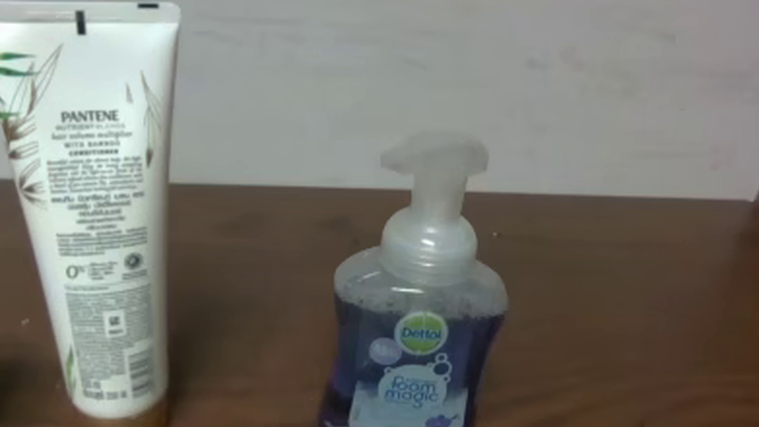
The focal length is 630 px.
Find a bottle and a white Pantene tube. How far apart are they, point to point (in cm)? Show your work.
Bottle: at (422, 297), depth ≈ 27.2 cm
White Pantene tube: at (76, 57), depth ≈ 23.3 cm
Difference across the image ≈ 16.4 cm
Depth difference = 27.2 - 23.3 = 3.9 cm
Total distance = √(difference across the image² + depth difference²) = √(16.4² + 3.9²) = 16.9 cm
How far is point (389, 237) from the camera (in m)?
0.281
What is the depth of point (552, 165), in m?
0.620
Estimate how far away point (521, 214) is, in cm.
60.1
